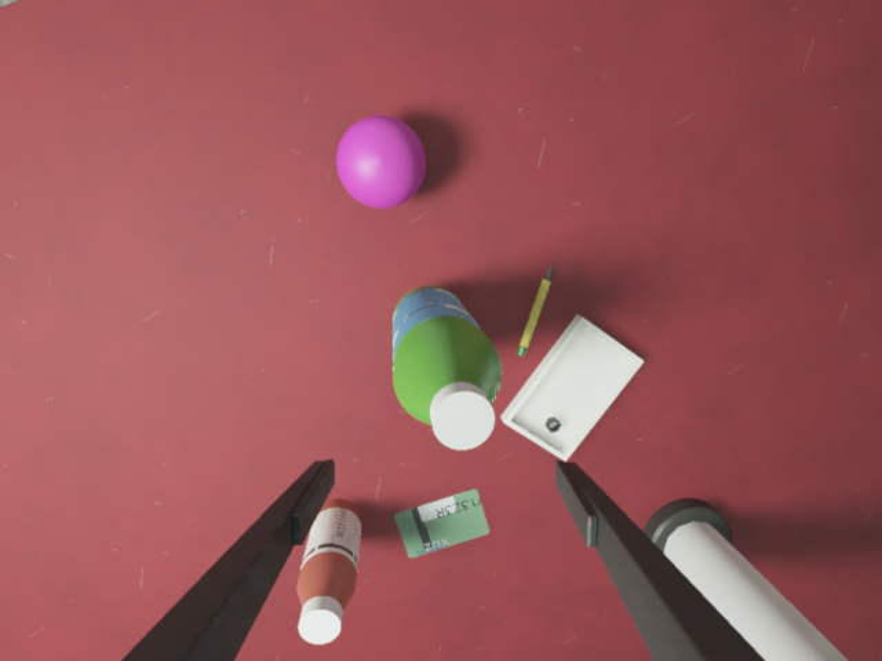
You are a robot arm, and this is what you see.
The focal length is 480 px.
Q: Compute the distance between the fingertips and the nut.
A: 34.7 centimetres
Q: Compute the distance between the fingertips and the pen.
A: 31.2 centimetres
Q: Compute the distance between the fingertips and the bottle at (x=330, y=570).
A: 29.3 centimetres
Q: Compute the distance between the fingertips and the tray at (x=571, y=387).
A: 34.4 centimetres
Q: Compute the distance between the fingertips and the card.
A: 37.8 centimetres
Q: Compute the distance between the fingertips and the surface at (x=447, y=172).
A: 31.7 centimetres
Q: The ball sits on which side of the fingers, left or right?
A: left
